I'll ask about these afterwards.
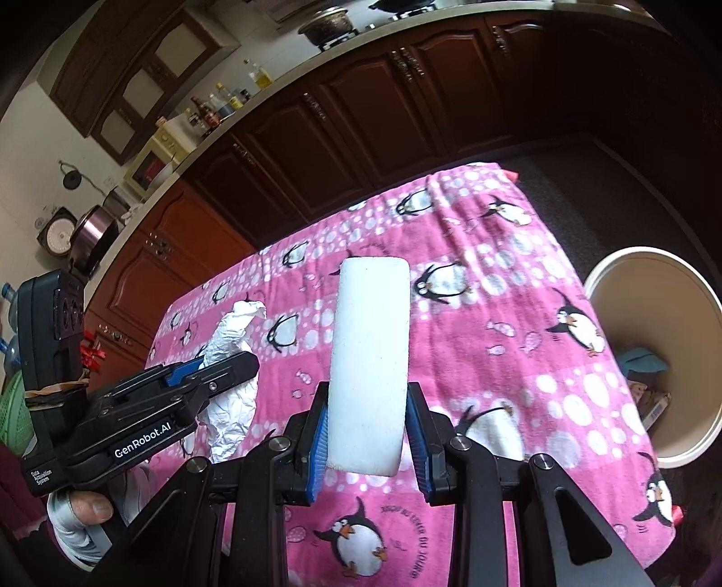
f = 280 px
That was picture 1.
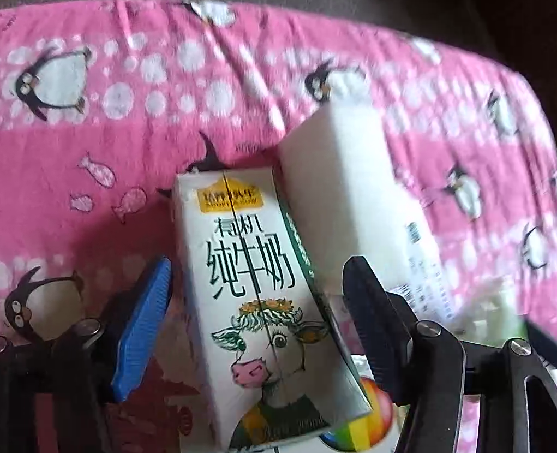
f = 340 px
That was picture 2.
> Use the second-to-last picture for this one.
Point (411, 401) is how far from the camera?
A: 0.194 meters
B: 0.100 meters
B
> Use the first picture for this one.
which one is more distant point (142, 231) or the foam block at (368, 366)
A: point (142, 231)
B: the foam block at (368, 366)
A
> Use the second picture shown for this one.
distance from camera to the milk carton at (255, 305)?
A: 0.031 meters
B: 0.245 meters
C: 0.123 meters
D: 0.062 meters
C
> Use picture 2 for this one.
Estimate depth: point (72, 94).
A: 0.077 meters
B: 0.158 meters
B
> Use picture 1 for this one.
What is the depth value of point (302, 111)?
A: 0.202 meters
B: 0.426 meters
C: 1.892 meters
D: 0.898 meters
D
